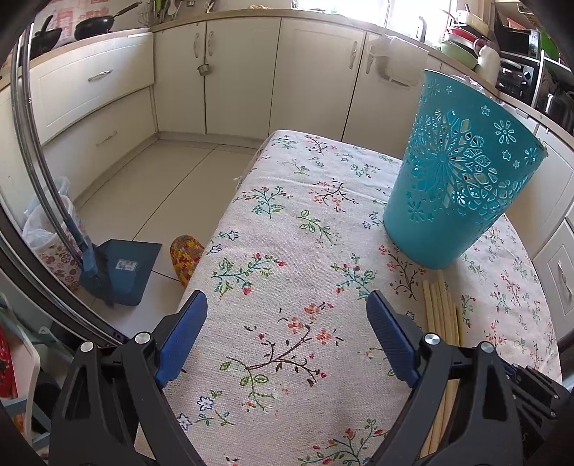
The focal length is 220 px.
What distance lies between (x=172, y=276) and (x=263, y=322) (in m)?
0.56

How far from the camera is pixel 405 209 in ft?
0.57

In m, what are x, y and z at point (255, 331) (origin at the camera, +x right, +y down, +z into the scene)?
(-0.019, 0.061, 0.125)

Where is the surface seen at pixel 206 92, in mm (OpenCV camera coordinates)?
(-406, -720, 915)

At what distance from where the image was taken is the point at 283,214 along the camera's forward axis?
7.86 inches

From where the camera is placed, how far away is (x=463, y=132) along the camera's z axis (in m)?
0.10

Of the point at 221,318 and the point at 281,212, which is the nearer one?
the point at 221,318

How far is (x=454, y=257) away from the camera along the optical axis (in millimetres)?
164

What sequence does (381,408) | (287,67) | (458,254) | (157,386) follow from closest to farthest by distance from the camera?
(157,386)
(381,408)
(458,254)
(287,67)

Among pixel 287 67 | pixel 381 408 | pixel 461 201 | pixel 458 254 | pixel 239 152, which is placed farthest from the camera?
pixel 239 152

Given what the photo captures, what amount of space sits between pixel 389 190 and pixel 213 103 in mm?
1058

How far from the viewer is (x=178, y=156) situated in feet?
3.43

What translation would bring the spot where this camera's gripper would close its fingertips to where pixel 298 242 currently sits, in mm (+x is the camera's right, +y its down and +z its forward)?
(10, -27, 49)

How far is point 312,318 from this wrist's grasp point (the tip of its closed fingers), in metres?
0.03

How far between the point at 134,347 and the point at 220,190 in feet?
2.88

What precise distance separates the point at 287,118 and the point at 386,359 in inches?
41.87

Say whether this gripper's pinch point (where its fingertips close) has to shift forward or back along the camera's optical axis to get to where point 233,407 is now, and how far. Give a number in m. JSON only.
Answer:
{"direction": "back", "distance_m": 0.041}

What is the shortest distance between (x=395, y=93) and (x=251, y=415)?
43.18 inches

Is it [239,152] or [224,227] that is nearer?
[224,227]

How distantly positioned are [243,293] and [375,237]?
0.429 ft

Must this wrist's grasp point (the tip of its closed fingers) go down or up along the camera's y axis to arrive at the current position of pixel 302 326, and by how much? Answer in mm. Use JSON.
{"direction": "down", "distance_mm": 26}

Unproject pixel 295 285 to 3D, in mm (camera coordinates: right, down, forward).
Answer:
(7, 37, 152)

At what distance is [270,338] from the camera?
12.3 centimetres

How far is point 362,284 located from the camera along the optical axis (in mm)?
160

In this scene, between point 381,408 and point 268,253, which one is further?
point 268,253

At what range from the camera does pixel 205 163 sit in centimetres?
101.2

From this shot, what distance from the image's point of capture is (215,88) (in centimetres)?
89.5
